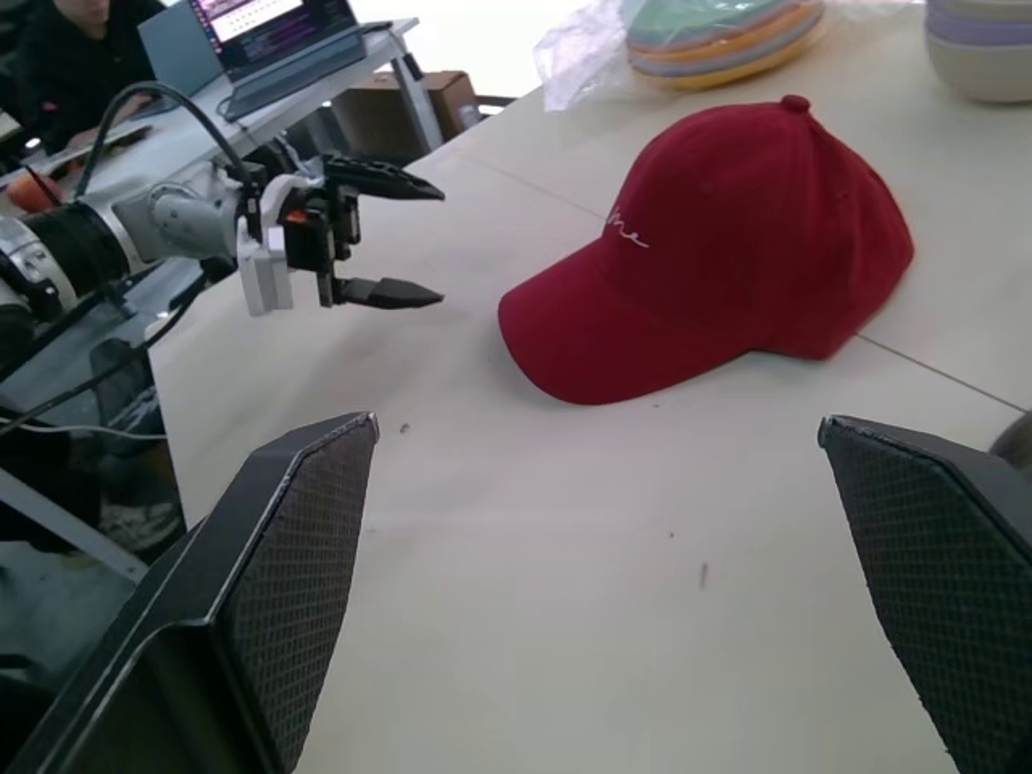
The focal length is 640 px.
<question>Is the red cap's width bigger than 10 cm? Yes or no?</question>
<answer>yes</answer>
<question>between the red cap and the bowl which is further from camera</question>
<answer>The bowl is further away.</answer>
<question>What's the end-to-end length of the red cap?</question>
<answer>It measures roughly 19.6 cm.</answer>
